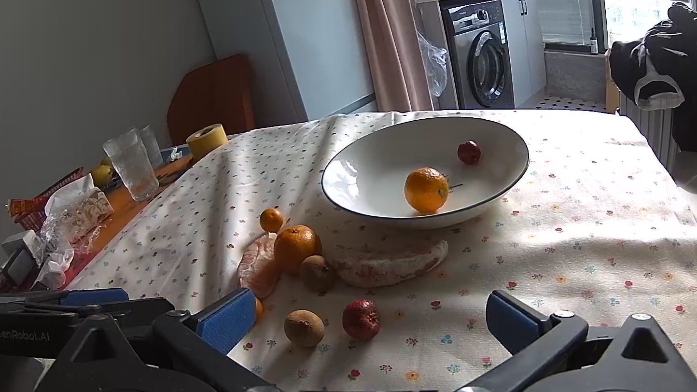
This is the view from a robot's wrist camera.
**Question:** Turn the picture a full 360 degrees. Is the mandarin located at 425,189 now to the left or right of the brown longan?
**Answer:** right

**Question:** If the arm was aimed at the mandarin located at 425,189 but stopped at the brown longan, on which side of its target did it miss, left or right?
**Answer:** left

